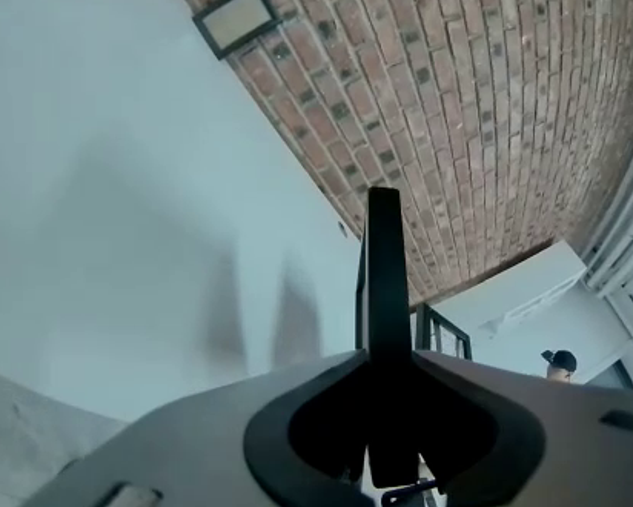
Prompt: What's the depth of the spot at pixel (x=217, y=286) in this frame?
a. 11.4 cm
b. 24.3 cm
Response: b.

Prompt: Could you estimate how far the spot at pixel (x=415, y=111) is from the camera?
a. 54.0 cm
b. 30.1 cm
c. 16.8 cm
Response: a.

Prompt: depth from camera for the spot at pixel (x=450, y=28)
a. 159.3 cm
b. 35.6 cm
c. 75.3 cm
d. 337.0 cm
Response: b.

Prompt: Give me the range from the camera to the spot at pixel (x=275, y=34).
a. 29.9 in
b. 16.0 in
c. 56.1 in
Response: b.

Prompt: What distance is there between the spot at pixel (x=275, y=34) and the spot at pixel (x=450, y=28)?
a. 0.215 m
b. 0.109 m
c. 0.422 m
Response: c.

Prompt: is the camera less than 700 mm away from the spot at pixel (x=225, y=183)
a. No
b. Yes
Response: b.

